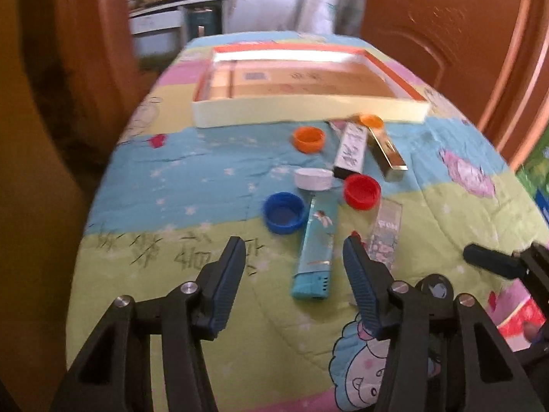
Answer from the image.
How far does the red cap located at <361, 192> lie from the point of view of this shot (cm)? Roughly 18.9 cm.
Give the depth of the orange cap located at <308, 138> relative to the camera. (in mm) Roughly 233 mm.
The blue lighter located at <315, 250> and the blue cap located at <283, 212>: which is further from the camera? The blue cap.
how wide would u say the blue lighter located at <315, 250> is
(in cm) Roughly 2.1 cm.
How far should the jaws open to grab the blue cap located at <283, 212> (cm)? Roughly 3.2 cm.
